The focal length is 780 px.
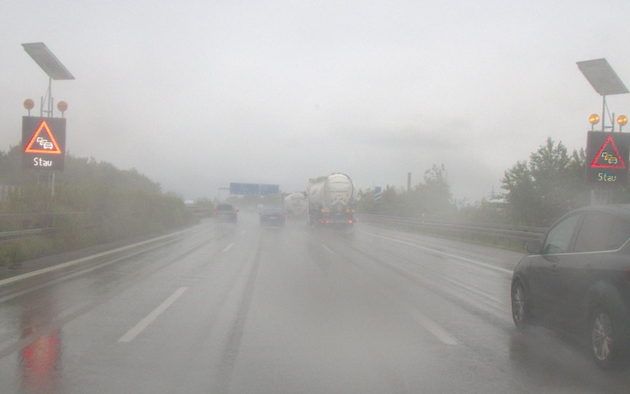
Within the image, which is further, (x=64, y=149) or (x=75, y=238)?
(x=64, y=149)

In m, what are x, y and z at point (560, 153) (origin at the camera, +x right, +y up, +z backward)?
(14.33, 2.40, -46.01)

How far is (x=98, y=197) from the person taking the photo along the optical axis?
104ft

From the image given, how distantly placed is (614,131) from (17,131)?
65.6 feet

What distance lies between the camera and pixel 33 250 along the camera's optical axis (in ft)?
66.8

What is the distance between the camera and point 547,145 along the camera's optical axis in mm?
46163

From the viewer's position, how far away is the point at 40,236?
2163cm

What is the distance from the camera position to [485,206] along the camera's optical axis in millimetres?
54513

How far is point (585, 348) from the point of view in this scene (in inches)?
323

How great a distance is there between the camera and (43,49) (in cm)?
2610

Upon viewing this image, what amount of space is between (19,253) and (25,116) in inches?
325

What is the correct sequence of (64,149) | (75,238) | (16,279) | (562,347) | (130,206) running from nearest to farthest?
1. (562,347)
2. (16,279)
3. (75,238)
4. (64,149)
5. (130,206)

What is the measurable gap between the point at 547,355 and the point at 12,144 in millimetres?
22198

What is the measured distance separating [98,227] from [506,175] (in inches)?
1036

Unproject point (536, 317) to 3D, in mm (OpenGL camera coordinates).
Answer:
(2562, -1325, -9096)

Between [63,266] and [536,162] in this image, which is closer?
[63,266]

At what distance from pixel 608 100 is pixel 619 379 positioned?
71.3 ft

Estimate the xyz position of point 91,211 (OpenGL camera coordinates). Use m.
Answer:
(-8.83, -0.53, -30.85)

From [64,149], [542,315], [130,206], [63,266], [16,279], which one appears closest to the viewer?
[542,315]

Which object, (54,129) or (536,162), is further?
(536,162)

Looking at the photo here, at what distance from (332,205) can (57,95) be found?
1120 inches

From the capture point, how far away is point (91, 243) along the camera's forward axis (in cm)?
2712

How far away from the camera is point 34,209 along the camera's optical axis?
22351 mm
